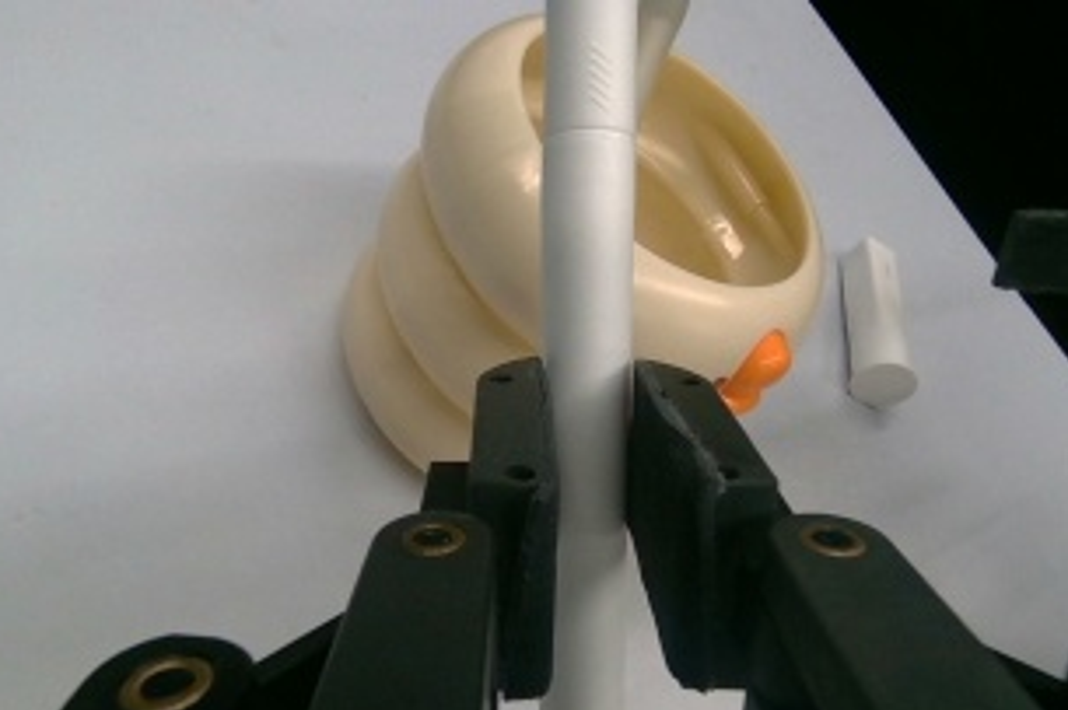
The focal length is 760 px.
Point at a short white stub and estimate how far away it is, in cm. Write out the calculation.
Pixel: (880, 327)
Edge pixels: (847, 325), (902, 321)
Size in the image = √((902 - 847)² + (325 - 321)²) = 55 px
Physical size ≈ 2.3 cm
Depth = focal length × physical size / size in the image = 760 × 2.3 / 55 = 31.8 cm
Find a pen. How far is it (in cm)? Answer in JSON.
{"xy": [586, 229], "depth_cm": 8.8}
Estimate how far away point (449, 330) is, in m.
0.169
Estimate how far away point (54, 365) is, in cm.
18.0
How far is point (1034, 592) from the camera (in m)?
0.328
